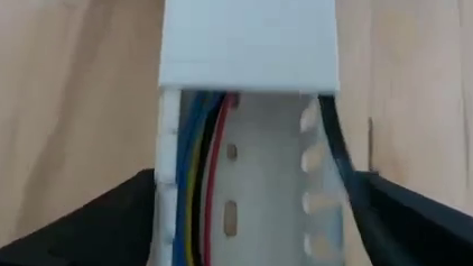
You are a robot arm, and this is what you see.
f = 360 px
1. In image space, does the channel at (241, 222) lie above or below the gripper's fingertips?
Below.
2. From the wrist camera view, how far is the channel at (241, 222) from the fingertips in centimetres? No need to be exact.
3 cm.
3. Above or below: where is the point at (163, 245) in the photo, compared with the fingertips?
Below.
